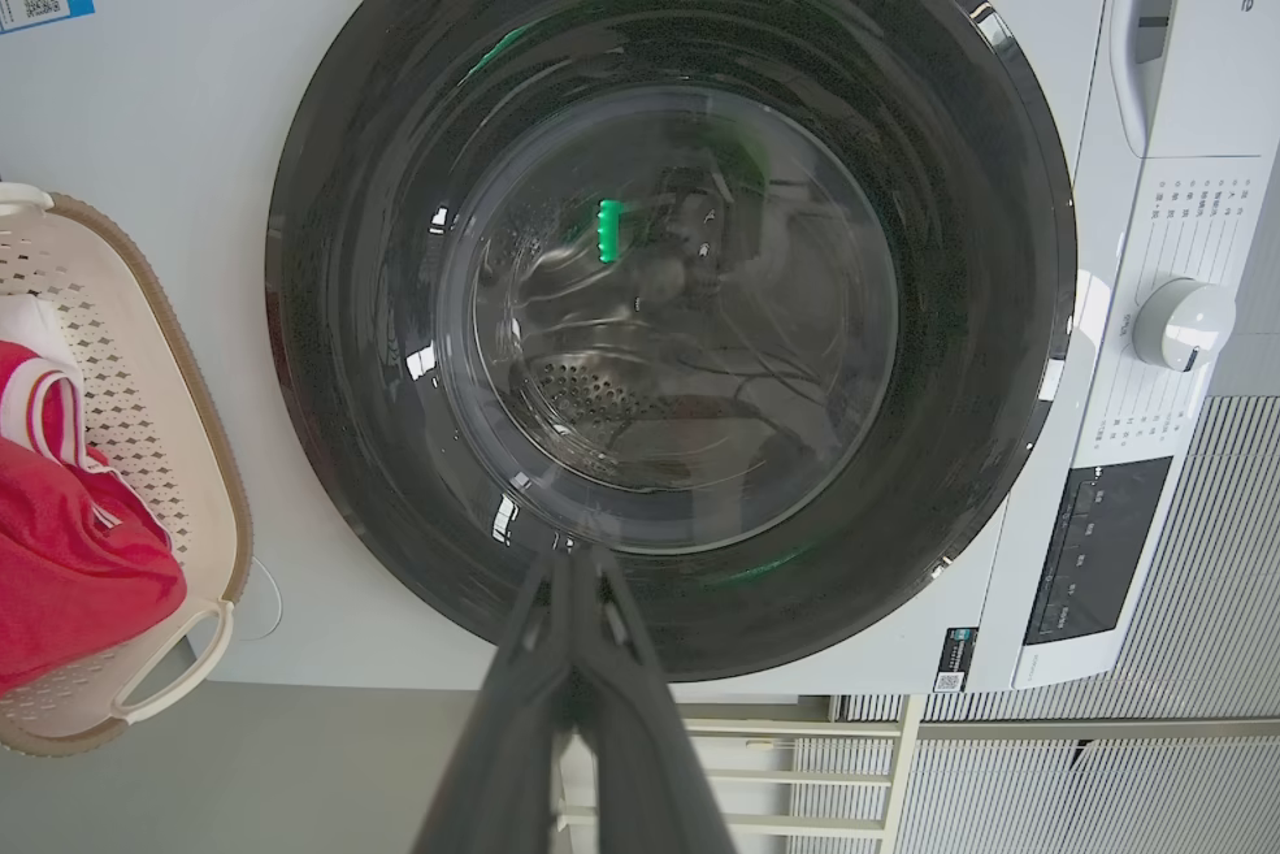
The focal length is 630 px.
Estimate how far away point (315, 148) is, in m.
0.336
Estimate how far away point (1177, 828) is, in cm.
136.8
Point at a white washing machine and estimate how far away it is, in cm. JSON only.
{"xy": [151, 157], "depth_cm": 37.8}
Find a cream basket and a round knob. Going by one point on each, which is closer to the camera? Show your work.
Cream basket: pixel (151, 391), depth ≈ 42.2 cm
Round knob: pixel (1183, 321), depth ≈ 34.1 cm
Compare the depths: 34.1 < 42.2
Closer: round knob
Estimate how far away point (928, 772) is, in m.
1.400
